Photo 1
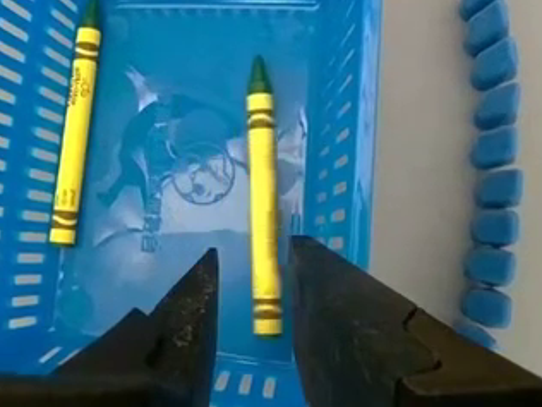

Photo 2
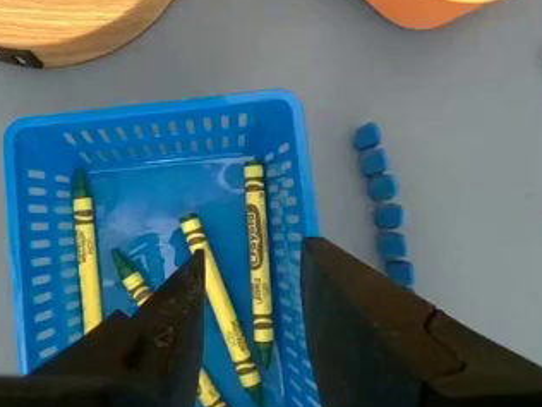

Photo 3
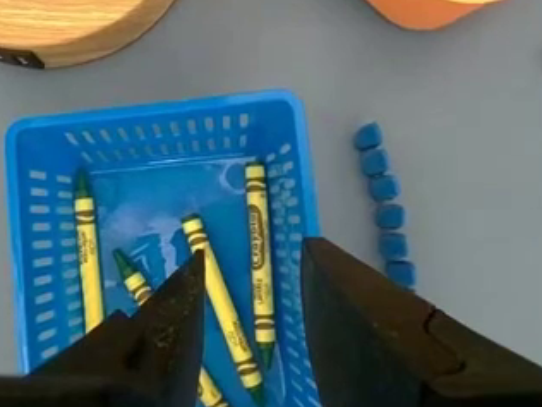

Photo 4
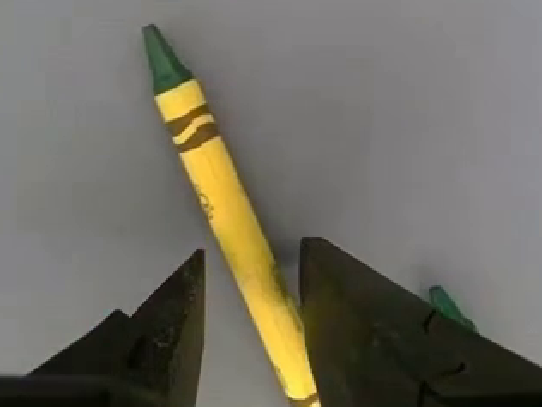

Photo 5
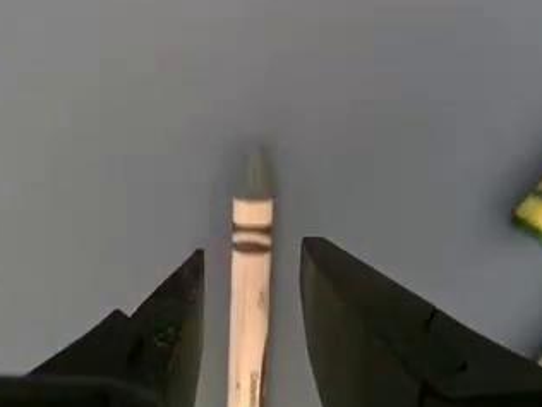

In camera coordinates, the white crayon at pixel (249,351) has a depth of 12.8 cm.
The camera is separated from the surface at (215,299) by 13.2 cm.
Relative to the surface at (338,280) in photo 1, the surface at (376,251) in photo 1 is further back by 10.1 cm.
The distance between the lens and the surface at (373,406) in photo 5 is 7.6 cm.
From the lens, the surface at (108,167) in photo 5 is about 12.6 cm away.
